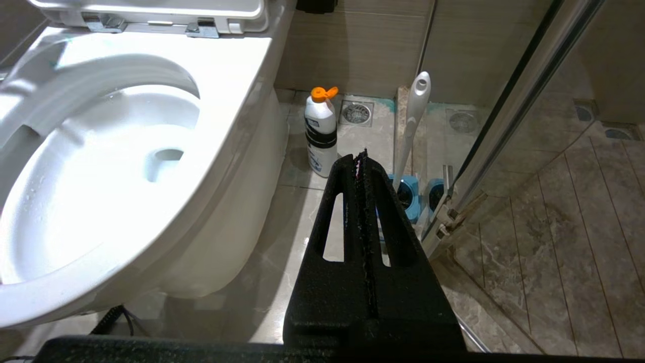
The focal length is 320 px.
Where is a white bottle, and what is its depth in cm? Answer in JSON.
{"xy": [321, 133], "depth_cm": 70.2}
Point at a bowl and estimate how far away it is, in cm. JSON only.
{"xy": [126, 152], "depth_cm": 58.1}
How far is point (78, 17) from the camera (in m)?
0.52
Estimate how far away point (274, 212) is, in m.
0.78
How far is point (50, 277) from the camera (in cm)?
31.1
